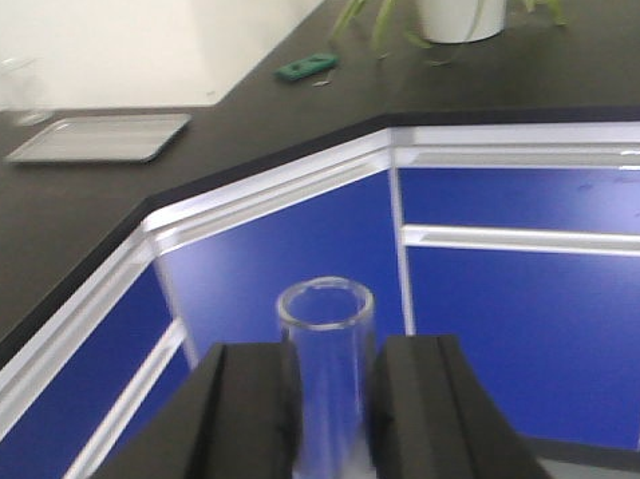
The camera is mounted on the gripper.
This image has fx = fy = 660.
- camera range to the point at (x=85, y=35): 1059 mm
- camera range to the point at (x=54, y=347): 726 mm
- camera range to the point at (x=26, y=186): 906 mm
